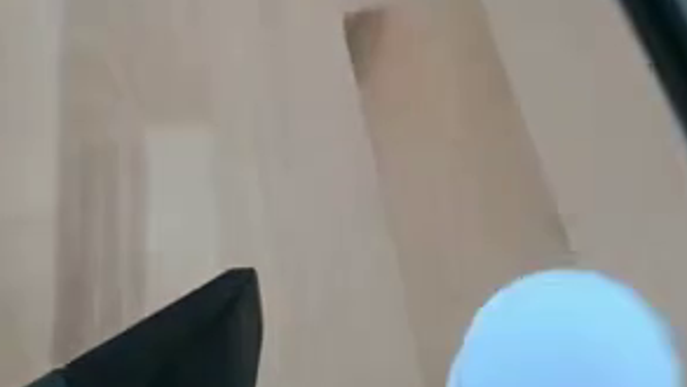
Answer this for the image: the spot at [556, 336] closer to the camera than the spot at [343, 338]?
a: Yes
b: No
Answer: a: Yes
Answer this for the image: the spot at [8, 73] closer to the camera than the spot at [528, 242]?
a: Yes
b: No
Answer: b: No
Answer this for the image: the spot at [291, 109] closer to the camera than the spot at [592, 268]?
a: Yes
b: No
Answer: b: No
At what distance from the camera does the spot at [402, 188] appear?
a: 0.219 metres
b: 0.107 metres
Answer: a: 0.219 metres
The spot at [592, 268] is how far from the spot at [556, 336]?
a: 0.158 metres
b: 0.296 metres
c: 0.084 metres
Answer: c: 0.084 metres
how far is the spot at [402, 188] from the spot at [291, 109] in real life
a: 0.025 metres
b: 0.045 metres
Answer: b: 0.045 metres
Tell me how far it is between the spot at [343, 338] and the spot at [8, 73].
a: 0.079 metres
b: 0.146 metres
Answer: b: 0.146 metres
